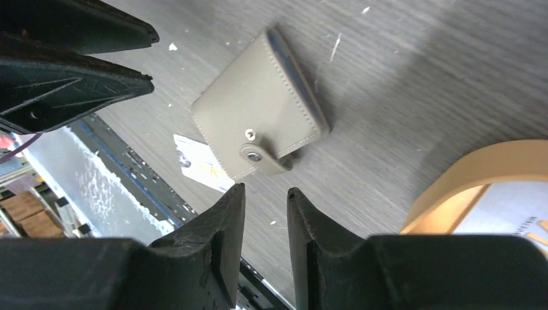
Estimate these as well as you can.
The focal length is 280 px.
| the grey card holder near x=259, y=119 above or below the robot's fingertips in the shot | above |
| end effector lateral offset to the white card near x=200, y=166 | 2.9 in left |
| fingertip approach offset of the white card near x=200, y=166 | 4.2 in |
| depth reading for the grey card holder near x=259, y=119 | 7.6 in |
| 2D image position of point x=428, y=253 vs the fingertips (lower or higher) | lower |
